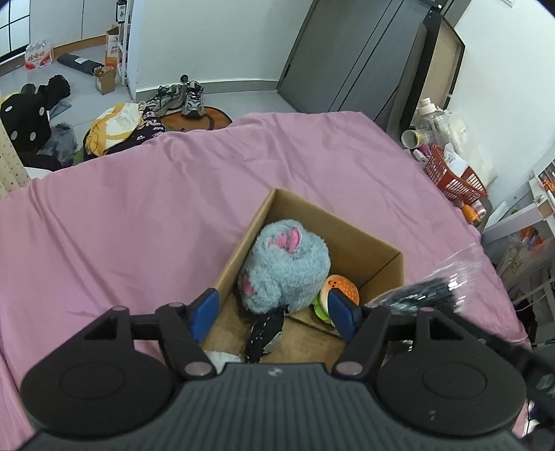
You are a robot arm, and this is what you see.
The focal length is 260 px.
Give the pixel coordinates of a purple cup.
not in frame
Give the pixel coordinates of a pink bedspread.
x=139, y=222
Where in the image do you see the open cardboard box, and how far from the camera (in meters)?
x=368, y=239, 0.25m
Distance to the grey fluffy plush seen at x=284, y=267 exceeds distance to the spot at x=368, y=339 by how much? Round it.
about 0.15m
